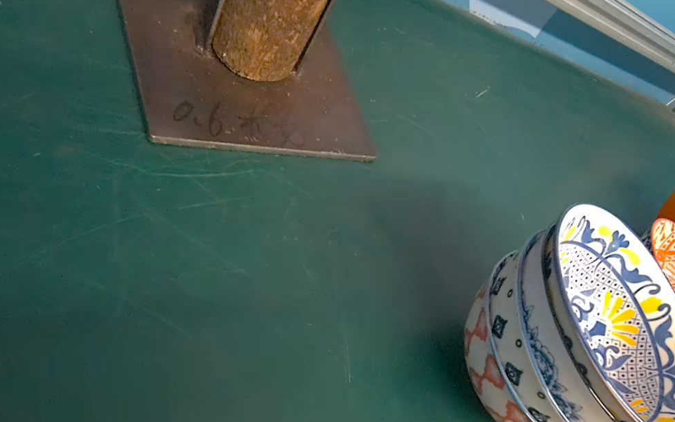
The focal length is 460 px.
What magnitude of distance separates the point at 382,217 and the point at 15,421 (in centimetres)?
19.6

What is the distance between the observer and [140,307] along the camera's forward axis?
8.13 inches

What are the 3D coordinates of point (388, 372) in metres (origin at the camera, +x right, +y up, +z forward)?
(0.028, -0.082, 0.238)

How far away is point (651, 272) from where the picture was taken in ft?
0.773

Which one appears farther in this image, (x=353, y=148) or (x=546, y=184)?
(x=546, y=184)

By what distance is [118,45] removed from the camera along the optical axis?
0.895ft

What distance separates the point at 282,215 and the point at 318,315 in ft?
0.186

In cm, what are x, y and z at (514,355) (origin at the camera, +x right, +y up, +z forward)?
(8.2, -6.3, 19.8)

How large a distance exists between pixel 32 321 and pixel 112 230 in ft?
0.150

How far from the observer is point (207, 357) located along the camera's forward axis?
0.207 meters

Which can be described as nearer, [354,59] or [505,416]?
[505,416]

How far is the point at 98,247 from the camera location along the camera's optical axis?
21.3cm

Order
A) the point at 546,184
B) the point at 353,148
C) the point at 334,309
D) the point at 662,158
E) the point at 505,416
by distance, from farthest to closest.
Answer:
the point at 662,158, the point at 546,184, the point at 353,148, the point at 334,309, the point at 505,416

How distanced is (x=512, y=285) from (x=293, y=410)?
11.6 centimetres

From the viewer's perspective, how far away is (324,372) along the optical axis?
22.4 cm

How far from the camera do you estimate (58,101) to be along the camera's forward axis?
0.792 ft

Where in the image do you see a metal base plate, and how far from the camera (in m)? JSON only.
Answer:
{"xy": [253, 114], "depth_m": 0.285}

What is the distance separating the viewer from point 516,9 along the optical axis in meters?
0.524
